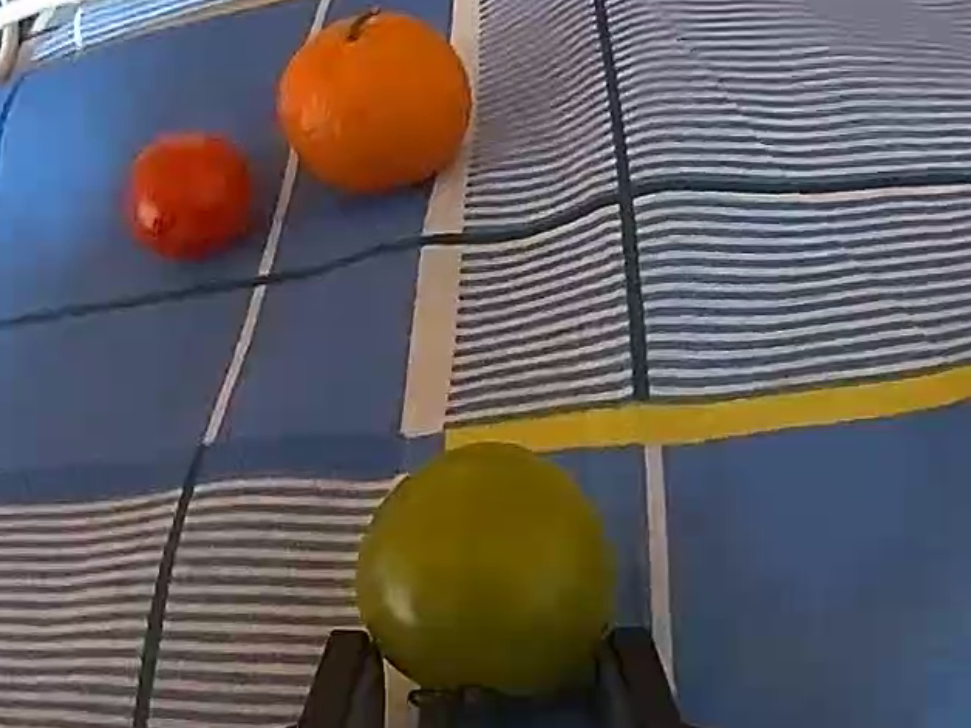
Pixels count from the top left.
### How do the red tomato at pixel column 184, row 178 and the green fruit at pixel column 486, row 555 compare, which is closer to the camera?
The green fruit is closer to the camera.

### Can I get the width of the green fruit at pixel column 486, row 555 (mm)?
About 32 mm.

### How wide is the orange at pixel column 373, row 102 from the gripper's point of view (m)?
My estimate is 0.04 m.

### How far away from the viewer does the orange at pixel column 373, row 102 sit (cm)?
That's 18 cm.

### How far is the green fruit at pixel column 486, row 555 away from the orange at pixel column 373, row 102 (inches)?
I get 4 in.

